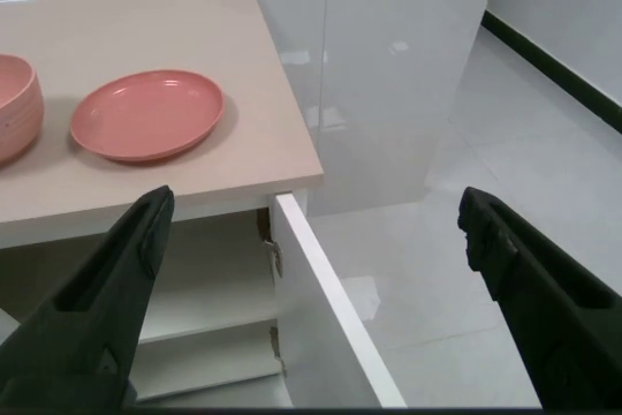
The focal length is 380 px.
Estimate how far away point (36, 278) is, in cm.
69.0
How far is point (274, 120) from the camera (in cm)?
42.8
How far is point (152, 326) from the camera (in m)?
0.65
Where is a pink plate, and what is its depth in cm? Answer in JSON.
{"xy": [148, 115], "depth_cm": 44.5}
